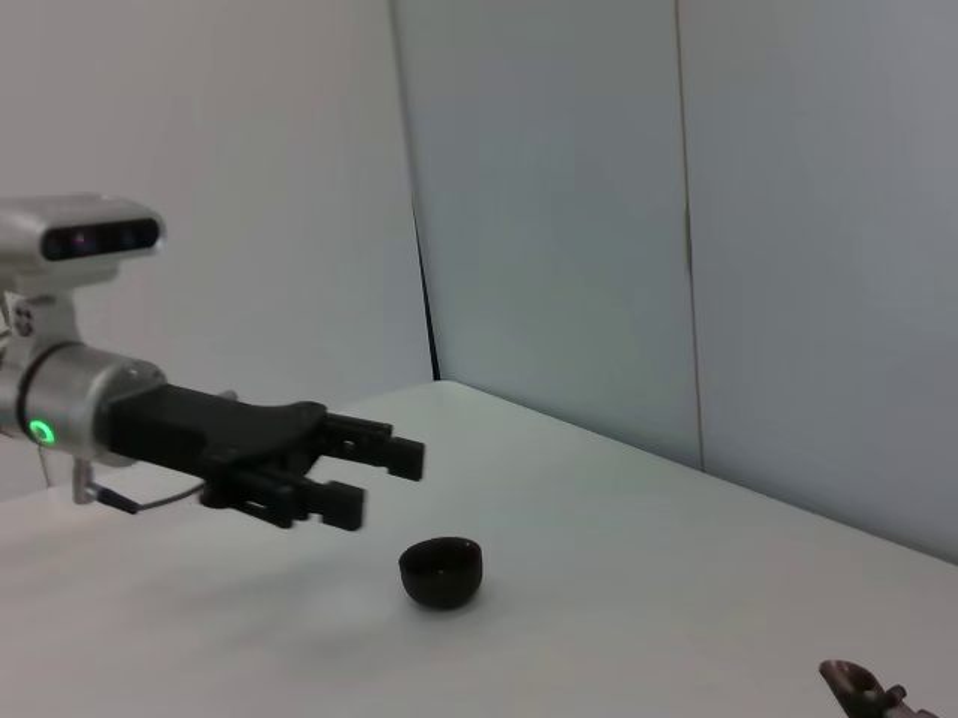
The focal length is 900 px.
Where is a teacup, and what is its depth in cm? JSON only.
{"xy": [442, 572], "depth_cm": 54.9}
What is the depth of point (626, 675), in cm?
47.3
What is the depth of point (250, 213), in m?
0.89
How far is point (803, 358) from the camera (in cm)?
61.4
